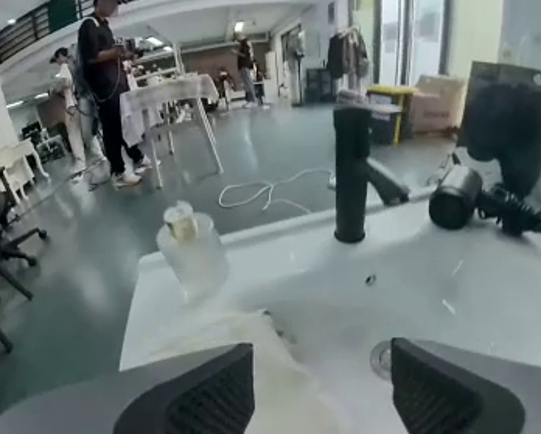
The point at (213, 159) vs the point at (502, 151): is the first one farther from the camera?
Answer: yes
depth from camera for the point at (384, 182)
(in m)
Answer: 0.194
How much farther away does the point at (111, 327) sit than the point at (213, 308) (m)?
Answer: 0.574
Could you tell me how far apart the point at (268, 145) and the point at (111, 327) really are (m)?
Answer: 1.962
what is distance of the point at (178, 198) to the camera
(in m)
Answer: 1.627
what depth is the point at (268, 145) at
(in m)
Answer: 2.308
